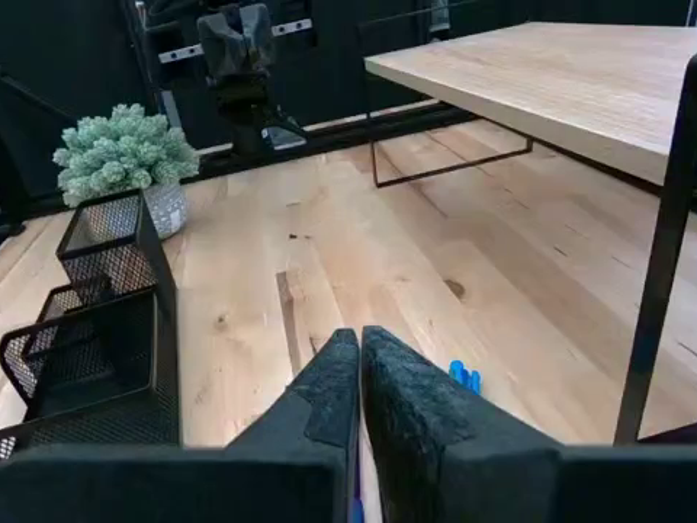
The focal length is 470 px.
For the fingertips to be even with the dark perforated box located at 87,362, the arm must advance twenty-one centimetres.
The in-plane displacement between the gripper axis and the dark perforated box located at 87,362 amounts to eighteen centimetres left and fourteen centimetres down.
